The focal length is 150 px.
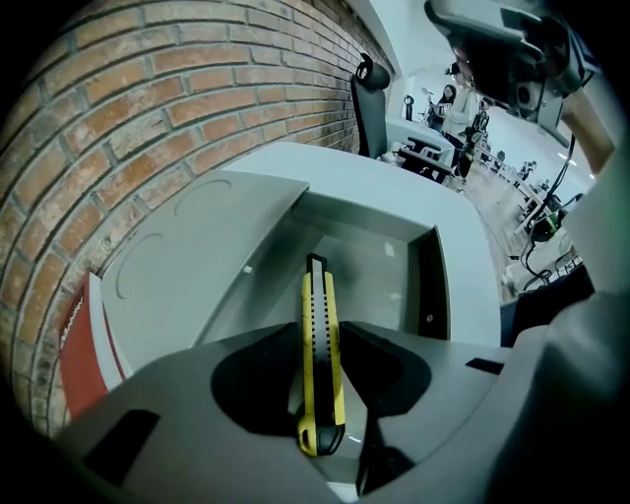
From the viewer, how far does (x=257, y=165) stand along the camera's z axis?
0.967 feet

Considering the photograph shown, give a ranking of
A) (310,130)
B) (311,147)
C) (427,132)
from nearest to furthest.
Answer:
(311,147) < (310,130) < (427,132)

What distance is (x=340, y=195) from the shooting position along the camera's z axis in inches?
8.83

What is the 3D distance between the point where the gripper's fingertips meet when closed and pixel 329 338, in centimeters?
1.5

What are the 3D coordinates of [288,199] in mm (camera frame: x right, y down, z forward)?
(-27, -52, 141)

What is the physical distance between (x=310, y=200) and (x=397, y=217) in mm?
105

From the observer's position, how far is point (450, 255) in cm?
16.1

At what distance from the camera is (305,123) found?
0.480m

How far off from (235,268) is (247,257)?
11mm

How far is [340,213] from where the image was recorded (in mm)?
179

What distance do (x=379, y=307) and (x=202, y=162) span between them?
42.2cm

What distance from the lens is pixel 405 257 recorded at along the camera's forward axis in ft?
0.540

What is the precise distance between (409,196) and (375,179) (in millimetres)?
71

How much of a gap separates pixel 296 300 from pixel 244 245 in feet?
0.226

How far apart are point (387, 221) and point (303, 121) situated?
0.573 m

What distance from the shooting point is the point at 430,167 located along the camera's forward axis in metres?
0.463

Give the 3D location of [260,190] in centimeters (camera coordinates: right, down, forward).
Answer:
(-6.1, -6.8, 15.1)

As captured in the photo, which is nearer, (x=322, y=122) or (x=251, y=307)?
(x=251, y=307)

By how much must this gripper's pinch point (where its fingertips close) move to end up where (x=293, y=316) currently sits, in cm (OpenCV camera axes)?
(-2.8, 0.5, 1.7)

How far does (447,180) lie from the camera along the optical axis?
3.681 ft

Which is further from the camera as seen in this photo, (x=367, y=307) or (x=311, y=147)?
(x=311, y=147)

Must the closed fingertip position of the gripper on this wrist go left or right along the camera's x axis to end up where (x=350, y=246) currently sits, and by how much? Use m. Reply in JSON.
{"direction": "right", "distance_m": 0.033}

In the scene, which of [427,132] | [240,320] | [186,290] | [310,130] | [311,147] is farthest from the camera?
[427,132]

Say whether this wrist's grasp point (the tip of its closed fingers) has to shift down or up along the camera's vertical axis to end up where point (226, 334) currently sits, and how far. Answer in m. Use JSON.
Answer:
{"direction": "down", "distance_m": 0.021}

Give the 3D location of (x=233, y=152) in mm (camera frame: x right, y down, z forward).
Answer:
(-209, -256, 309)

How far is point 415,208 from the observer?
214mm
